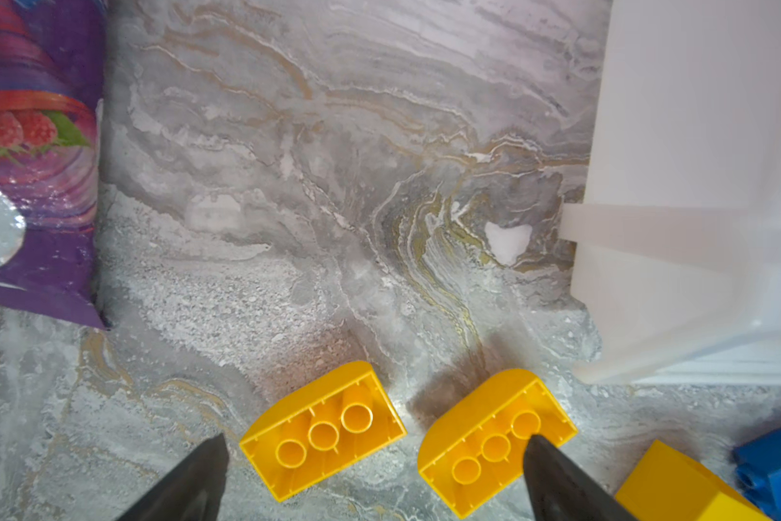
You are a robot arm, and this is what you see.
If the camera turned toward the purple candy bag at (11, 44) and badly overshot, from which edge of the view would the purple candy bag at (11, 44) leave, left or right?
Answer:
right
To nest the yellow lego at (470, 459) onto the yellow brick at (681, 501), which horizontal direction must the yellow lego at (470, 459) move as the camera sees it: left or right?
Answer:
right
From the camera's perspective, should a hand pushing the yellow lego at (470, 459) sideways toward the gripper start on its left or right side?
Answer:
right
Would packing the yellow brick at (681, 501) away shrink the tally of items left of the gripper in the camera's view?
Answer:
no
